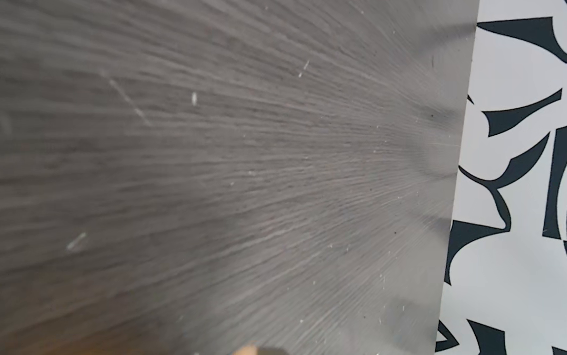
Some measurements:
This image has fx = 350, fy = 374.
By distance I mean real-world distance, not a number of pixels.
Could you work out the distance between the spot at 356,153 and the spot at 237,74?
=> Just about 0.108 m.
Would you say the spot at 238,115 lies more than 0.05 m from where the camera is? Return a boolean.
=> True
quick q: the spot at 328,28 under 0.3 m from the cam? Return a boolean.
=> True
Which of the spot at 183,173 and the spot at 561,309 is at the front, depth-wise?
=> Looks like the spot at 183,173.
Please determine how far apart the spot at 328,28 and the spot at 238,115 are.
=> Estimated: 0.069 m.
